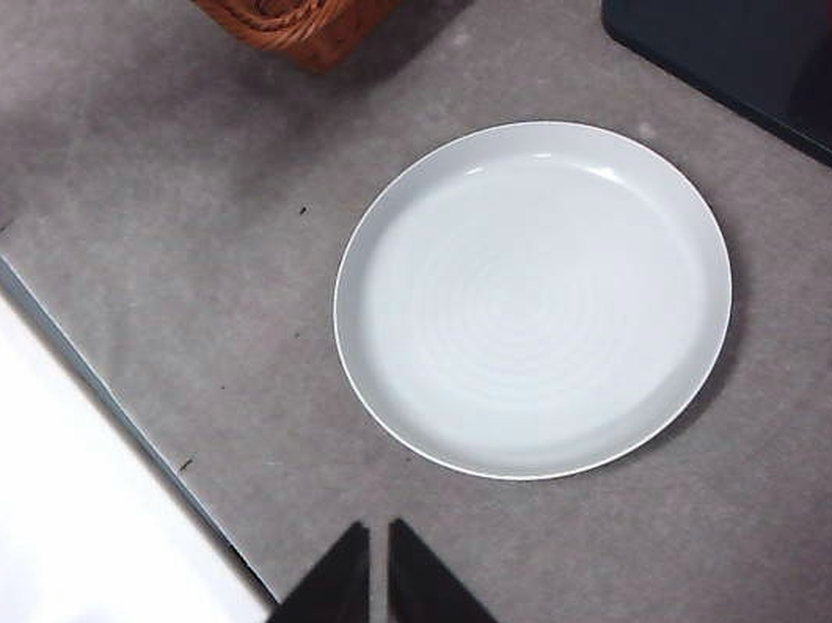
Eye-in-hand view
The plate at (394, 206) is roughly 186 mm across.
The range from the camera to the tray at (740, 63) is 358 mm.
The plate at (394, 206) has a depth from the camera of 379 mm.
